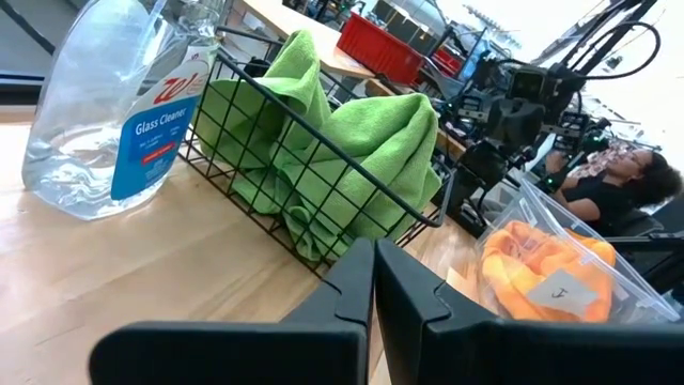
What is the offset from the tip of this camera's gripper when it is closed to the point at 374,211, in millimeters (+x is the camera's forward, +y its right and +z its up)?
(217, 18, 5)

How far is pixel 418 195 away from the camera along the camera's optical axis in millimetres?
333

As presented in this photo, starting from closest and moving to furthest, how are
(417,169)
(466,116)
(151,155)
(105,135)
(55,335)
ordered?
(55,335) → (105,135) → (151,155) → (417,169) → (466,116)

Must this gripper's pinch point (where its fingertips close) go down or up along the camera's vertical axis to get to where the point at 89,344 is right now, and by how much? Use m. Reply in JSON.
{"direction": "down", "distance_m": 0.061}

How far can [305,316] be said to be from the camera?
0.06 m

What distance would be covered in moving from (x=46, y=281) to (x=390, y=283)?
0.22 meters

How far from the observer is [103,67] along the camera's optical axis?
0.20 m

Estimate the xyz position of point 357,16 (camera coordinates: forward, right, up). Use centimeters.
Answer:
(189.1, 7.2, 98.4)

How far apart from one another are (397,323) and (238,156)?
285mm

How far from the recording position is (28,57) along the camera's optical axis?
5.481ft

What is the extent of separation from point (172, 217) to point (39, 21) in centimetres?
252.7

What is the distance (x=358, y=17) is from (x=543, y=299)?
1.82m

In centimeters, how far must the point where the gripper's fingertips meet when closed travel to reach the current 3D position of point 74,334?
18.1

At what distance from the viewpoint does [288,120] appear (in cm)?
31.5

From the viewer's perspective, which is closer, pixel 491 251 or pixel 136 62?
pixel 136 62

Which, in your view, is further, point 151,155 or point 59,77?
point 151,155

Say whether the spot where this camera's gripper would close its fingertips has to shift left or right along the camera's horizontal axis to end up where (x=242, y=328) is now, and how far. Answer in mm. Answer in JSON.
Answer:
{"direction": "left", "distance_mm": 21}

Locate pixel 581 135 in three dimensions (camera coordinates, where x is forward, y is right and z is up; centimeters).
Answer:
(48.7, 33.7, 8.6)

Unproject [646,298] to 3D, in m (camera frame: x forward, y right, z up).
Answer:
(0.408, 0.359, -0.123)

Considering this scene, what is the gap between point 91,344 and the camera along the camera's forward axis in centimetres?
18.5

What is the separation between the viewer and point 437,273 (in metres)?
0.49

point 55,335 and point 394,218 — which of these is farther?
point 394,218

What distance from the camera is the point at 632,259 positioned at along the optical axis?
0.64m

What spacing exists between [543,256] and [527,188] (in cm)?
16.1

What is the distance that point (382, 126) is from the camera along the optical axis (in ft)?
1.16

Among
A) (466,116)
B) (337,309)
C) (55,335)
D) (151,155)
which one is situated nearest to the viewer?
(337,309)

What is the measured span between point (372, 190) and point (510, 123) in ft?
0.91
